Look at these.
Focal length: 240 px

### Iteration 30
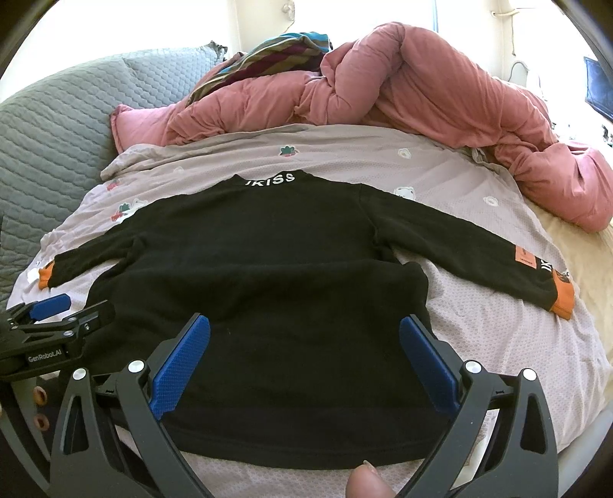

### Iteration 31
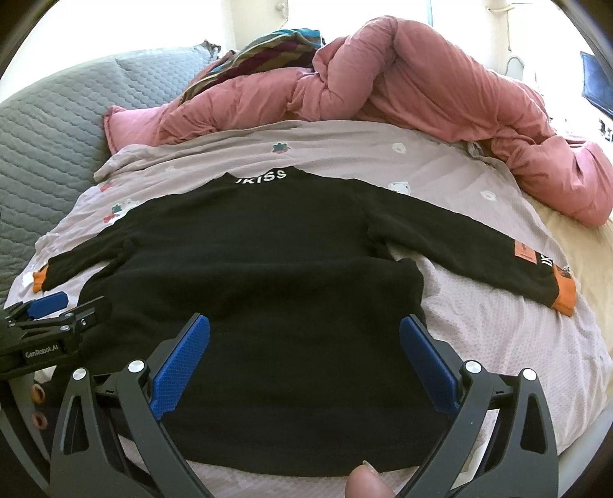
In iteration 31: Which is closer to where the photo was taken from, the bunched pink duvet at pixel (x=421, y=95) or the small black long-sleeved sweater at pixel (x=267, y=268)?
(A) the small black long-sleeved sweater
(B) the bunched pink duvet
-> A
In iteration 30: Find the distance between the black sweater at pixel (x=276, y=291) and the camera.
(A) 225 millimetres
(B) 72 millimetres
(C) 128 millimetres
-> A
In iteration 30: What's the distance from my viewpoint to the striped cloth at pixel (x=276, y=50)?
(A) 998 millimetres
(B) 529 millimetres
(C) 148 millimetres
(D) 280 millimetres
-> B
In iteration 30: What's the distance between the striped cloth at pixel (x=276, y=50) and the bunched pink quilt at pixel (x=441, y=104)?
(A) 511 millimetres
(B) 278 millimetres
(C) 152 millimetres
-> A
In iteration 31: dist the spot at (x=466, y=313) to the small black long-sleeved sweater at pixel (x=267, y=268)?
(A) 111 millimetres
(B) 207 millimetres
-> B
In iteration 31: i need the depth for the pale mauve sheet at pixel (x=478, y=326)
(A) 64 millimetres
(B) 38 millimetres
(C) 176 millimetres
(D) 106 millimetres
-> C
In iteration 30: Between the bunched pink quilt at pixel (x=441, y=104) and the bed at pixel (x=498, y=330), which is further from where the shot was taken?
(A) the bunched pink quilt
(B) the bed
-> A
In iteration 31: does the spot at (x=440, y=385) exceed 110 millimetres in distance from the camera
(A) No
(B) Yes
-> A
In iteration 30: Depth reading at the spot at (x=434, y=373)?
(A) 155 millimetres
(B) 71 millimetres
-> B
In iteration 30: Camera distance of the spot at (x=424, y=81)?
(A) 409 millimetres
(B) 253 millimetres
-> A
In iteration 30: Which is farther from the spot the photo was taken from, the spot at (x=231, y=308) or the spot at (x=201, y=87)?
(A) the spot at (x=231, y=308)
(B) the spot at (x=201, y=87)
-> B
